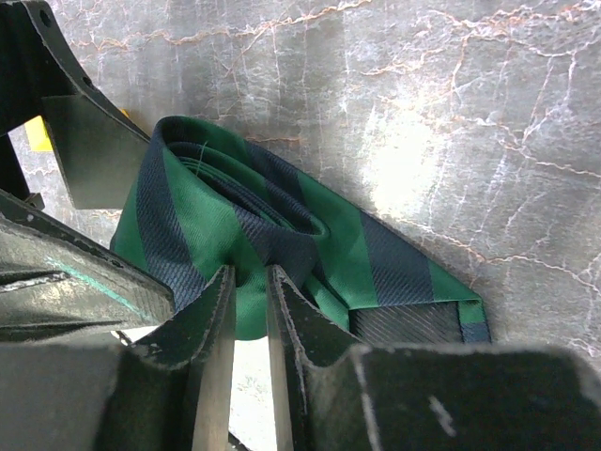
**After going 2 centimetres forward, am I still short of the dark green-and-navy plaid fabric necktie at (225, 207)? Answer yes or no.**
no

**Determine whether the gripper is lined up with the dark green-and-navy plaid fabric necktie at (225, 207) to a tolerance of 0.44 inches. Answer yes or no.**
no

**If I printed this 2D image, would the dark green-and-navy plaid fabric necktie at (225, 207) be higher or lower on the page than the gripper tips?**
higher

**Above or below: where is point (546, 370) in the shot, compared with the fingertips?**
below

